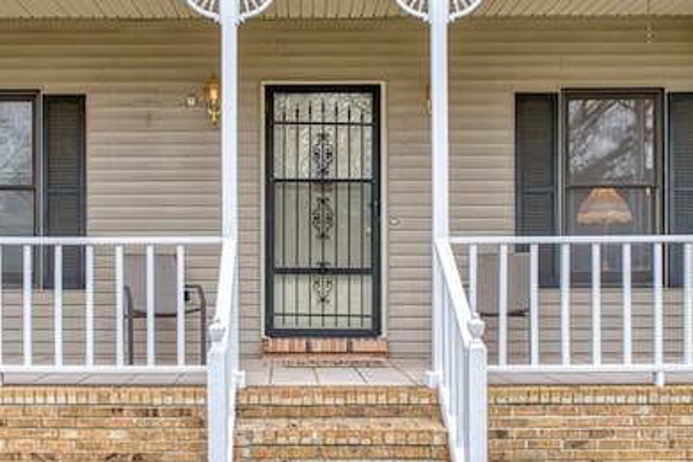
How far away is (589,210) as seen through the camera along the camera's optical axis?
21.2ft

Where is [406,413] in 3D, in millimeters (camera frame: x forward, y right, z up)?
(4588, 334, -1025)

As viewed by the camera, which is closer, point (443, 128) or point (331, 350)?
point (443, 128)

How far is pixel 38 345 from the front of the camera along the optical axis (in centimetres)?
613

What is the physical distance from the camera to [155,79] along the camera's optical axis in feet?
20.6

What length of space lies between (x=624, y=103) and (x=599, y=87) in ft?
0.80

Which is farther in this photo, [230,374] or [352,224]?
[352,224]

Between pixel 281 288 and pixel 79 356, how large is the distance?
1.63m

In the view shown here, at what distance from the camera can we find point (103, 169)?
6216 millimetres

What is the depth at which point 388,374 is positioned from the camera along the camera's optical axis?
528cm

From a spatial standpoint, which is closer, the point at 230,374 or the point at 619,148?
the point at 230,374

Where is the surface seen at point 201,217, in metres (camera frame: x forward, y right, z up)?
(6.26, -1.11, 0.10)

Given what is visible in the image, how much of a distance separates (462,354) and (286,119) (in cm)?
289

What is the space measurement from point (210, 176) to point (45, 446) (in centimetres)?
254

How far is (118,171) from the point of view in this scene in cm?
623

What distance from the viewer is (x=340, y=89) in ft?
21.0

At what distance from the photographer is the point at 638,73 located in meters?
6.48

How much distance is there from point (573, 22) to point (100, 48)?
3608 mm

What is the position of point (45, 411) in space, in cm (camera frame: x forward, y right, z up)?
(443, -167, -100)

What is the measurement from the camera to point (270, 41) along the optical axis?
632 centimetres

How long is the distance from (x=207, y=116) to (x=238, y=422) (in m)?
2.70
